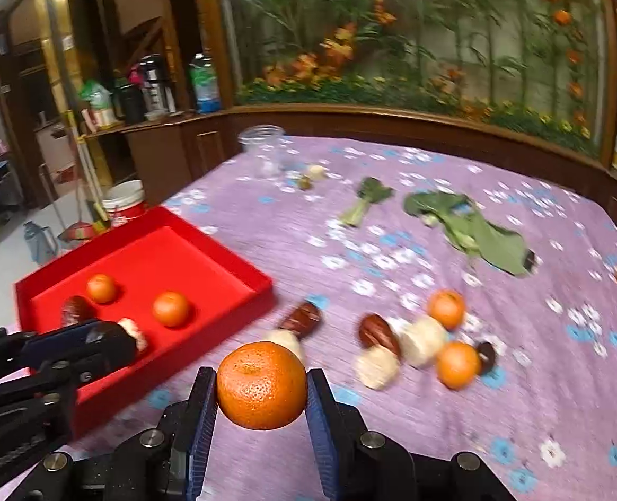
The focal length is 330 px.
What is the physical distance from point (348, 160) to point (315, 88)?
2.858 feet

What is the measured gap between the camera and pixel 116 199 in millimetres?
1762

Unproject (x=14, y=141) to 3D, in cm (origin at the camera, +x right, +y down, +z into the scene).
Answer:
(-300.6, -132.9, 225.6)

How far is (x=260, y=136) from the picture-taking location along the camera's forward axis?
0.544 meters

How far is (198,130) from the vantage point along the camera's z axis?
145.3cm

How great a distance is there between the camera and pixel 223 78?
137.9cm

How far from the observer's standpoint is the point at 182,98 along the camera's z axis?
149.1cm

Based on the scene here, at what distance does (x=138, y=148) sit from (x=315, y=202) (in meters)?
1.487

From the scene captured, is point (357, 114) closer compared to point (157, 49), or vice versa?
point (357, 114)

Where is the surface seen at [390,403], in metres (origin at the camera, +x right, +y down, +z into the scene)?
(0.064, 0.110, 0.217)

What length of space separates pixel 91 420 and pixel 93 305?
0.503 ft

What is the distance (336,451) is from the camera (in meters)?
0.072

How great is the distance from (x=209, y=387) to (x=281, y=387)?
0.96 inches

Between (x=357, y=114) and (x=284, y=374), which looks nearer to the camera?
(x=284, y=374)

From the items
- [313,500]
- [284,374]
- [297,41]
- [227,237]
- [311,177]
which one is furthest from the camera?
[297,41]

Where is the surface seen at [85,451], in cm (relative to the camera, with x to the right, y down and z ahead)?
(-16.6, 15.0, 16.8)

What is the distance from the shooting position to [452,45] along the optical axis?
3.438 feet

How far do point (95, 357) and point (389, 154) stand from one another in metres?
0.670

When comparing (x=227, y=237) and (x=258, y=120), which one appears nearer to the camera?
(x=227, y=237)

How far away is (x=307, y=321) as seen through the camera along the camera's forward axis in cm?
26.5

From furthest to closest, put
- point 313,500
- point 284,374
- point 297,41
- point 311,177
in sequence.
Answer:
point 297,41
point 311,177
point 313,500
point 284,374

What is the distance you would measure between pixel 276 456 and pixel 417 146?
1303 mm

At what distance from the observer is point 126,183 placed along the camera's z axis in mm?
1882
